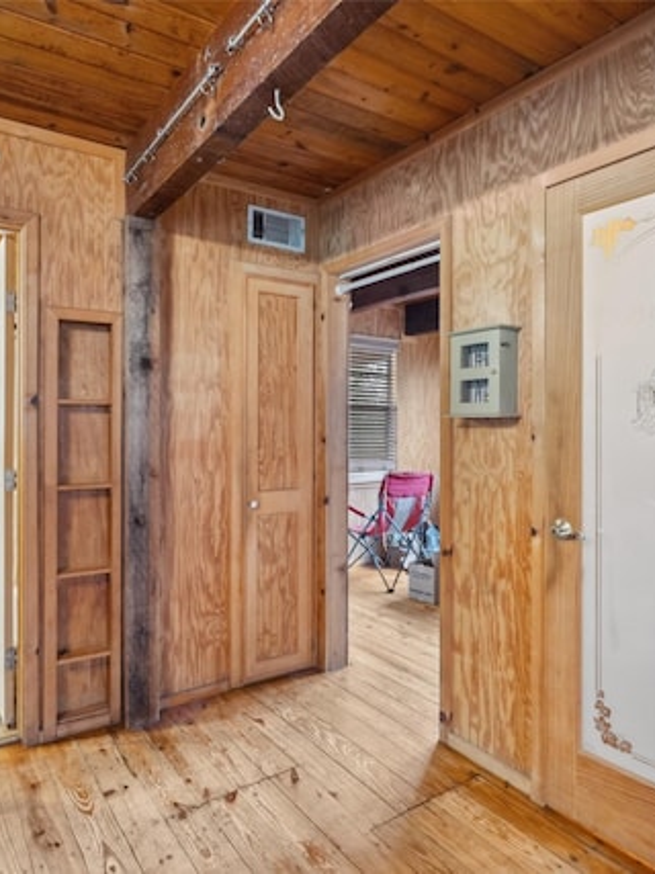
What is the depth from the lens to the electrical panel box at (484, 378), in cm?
217.2
